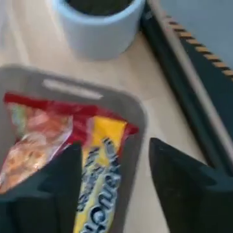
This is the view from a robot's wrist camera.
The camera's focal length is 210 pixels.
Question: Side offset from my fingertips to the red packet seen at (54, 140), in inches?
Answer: 1.7 inches to the left

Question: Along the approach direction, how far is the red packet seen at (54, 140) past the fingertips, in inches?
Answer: 2.3 inches

